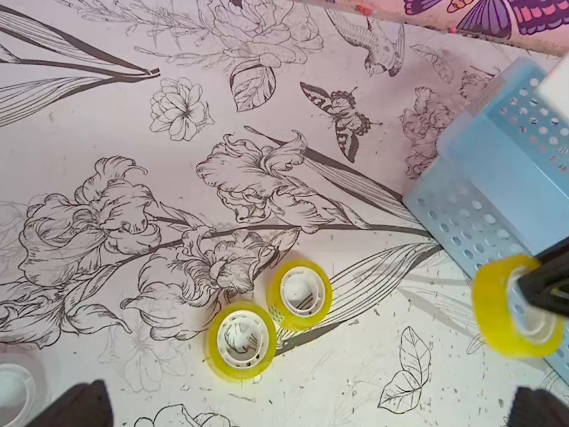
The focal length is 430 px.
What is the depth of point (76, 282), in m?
0.292
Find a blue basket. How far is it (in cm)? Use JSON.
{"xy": [522, 180], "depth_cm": 48.8}
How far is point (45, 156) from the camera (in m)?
0.327
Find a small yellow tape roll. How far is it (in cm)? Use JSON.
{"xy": [309, 284], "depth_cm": 34.2}
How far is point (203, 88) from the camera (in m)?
0.406
